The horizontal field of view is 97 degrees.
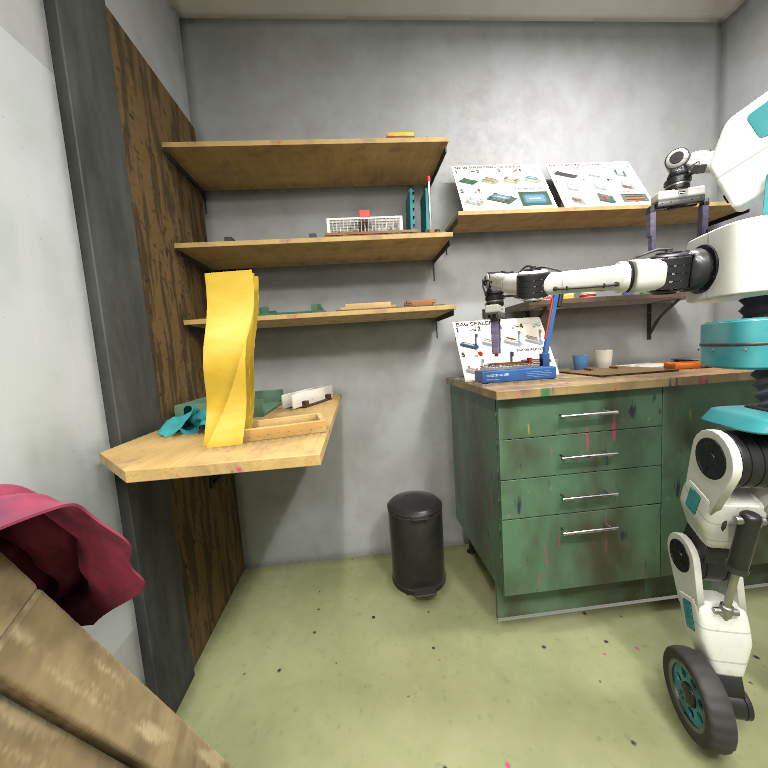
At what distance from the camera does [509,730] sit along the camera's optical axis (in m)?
0.924

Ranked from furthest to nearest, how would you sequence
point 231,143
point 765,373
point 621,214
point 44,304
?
point 621,214, point 231,143, point 765,373, point 44,304

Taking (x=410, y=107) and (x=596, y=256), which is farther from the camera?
(x=596, y=256)

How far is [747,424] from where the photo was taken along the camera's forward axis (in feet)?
2.413

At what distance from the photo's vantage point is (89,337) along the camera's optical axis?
0.839 metres

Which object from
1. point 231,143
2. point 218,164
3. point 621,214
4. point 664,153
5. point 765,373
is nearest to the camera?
point 765,373

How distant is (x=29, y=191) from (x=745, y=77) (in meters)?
2.790

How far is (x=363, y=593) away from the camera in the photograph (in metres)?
1.487

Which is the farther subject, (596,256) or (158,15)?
(596,256)

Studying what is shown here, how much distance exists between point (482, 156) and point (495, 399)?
1.264m

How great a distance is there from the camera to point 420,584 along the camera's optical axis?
4.730ft

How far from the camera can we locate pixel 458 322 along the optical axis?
1.562m

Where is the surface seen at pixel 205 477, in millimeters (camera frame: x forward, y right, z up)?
(1365, -722, -378)

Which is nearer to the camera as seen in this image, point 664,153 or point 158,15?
point 158,15

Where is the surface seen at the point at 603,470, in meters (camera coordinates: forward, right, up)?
(1.203, 0.783, -0.308)

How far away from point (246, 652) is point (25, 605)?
1.392 metres

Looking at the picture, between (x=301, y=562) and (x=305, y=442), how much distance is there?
1.272 meters

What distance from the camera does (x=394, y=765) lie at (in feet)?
2.834

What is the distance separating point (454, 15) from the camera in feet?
5.043

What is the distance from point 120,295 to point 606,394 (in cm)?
153.7

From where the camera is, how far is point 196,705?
1.049 m

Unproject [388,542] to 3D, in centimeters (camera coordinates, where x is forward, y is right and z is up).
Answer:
(176.8, 2.4, -83.0)

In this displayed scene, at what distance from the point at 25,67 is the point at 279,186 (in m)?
0.898
